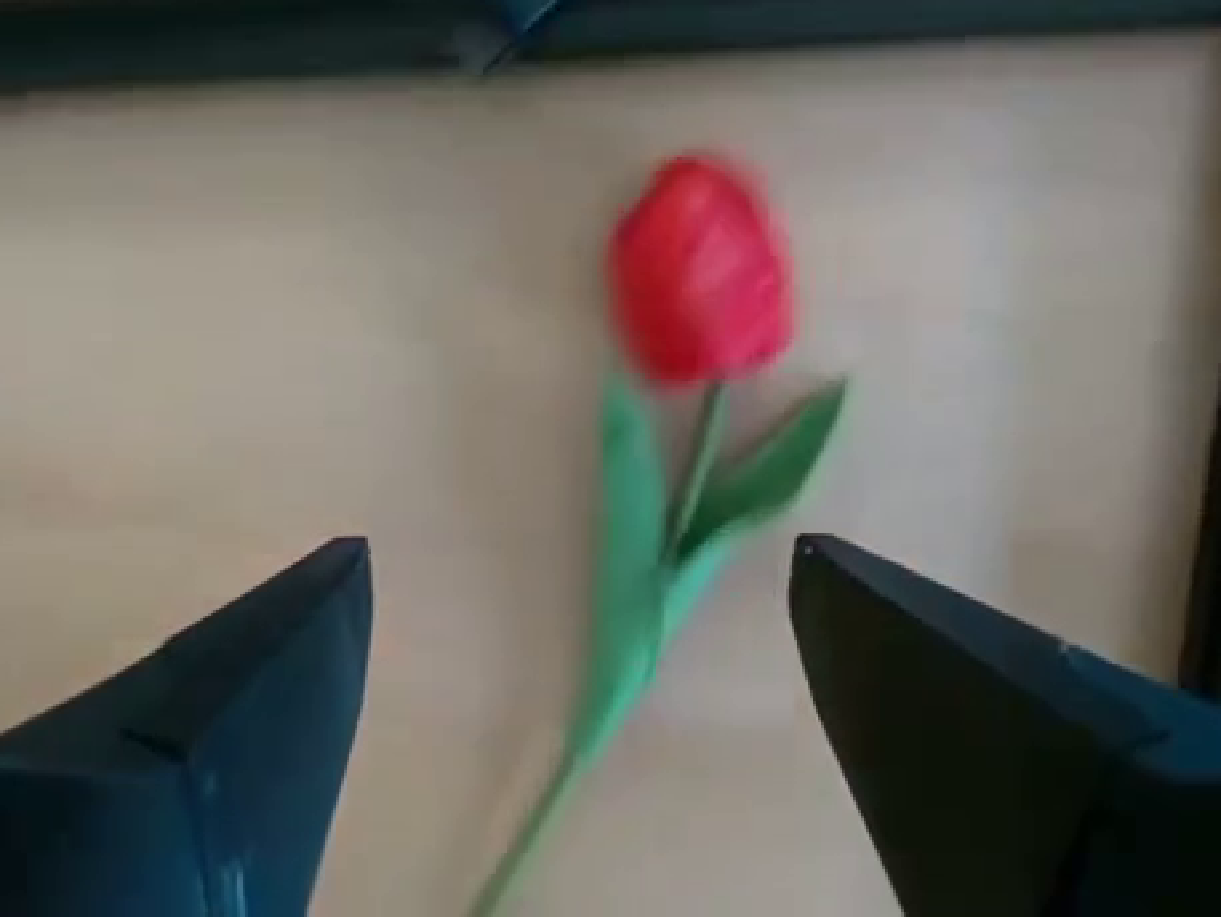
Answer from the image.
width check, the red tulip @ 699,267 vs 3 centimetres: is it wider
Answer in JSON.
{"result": true}
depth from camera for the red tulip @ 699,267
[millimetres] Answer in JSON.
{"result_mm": 192}
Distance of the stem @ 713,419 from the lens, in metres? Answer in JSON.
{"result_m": 0.215}
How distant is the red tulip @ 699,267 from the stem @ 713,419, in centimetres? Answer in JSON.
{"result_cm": 4.1}
